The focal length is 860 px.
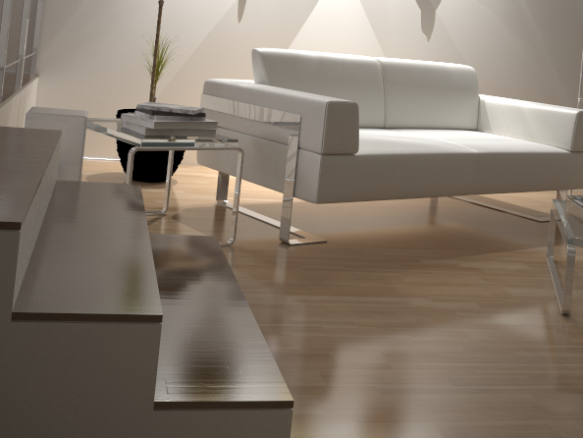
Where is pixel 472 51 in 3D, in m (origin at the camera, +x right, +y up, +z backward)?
(1.13, 1.03, -5.27)

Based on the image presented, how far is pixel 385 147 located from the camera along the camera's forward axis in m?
3.52

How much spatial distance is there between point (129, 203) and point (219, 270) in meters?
0.31

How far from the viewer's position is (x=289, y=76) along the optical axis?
385cm

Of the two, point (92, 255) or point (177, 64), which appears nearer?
point (92, 255)

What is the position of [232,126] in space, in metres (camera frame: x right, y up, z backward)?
(-0.26, 0.39, -3.71)

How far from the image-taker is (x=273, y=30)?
4.99 m

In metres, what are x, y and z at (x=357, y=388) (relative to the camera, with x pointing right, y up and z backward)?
(0.16, -0.39, -2.15)

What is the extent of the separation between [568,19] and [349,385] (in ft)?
12.9

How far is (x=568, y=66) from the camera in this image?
5.42 metres

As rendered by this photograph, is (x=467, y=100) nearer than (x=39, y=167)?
No

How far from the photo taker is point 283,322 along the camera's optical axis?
2.55 metres

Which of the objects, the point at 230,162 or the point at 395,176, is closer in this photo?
the point at 395,176

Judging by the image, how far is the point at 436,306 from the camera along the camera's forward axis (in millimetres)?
2829

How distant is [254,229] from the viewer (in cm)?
364

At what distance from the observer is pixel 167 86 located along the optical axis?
4.94m

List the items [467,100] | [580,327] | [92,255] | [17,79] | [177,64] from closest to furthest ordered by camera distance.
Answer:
1. [92,255]
2. [580,327]
3. [17,79]
4. [467,100]
5. [177,64]

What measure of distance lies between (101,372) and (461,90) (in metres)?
3.34

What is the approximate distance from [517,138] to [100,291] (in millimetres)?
3113

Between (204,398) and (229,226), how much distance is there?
6.63ft

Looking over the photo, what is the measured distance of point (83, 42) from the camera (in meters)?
4.79

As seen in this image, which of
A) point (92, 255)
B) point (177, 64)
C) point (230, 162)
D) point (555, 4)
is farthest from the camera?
point (555, 4)

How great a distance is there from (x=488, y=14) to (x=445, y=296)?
2828 mm
